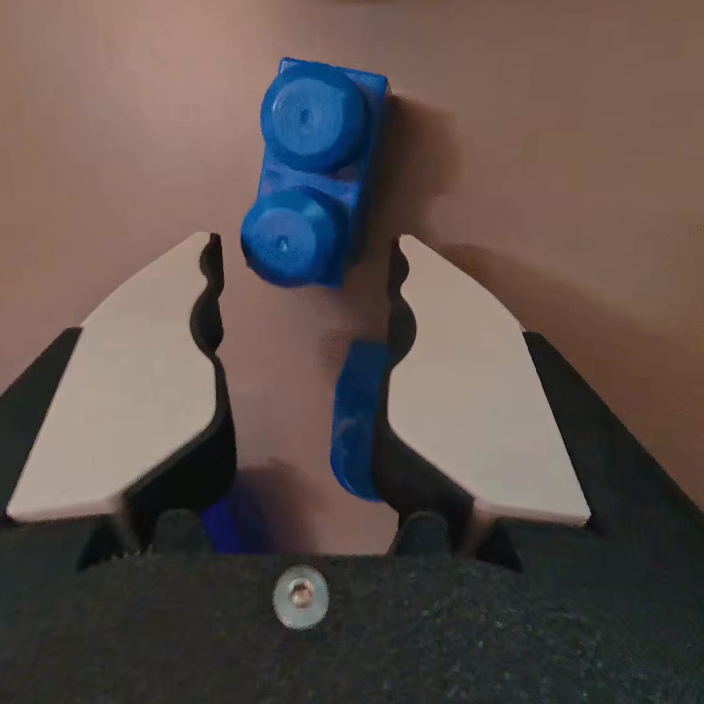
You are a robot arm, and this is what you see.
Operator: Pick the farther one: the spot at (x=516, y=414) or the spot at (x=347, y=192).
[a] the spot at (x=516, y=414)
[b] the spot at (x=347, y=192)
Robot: [b] the spot at (x=347, y=192)
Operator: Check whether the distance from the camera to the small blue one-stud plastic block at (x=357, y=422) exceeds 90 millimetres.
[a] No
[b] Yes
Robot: [b] Yes
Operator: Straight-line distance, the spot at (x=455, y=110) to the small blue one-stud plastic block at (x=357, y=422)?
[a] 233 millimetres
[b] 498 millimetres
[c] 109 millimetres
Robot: [c] 109 millimetres
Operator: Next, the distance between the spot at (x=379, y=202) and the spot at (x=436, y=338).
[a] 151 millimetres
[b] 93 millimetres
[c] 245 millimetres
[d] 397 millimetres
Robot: [b] 93 millimetres
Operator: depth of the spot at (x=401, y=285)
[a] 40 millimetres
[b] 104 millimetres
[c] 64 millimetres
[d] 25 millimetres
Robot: [b] 104 millimetres
